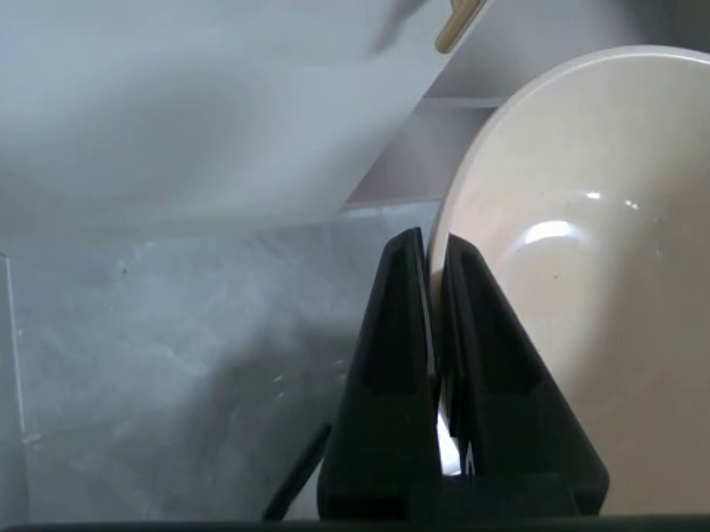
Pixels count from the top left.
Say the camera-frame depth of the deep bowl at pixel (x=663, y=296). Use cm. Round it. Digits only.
17
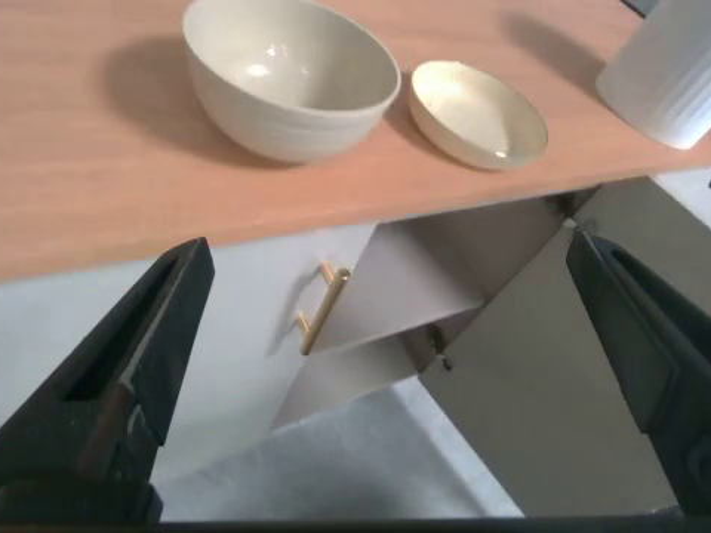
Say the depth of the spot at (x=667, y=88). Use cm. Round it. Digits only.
54
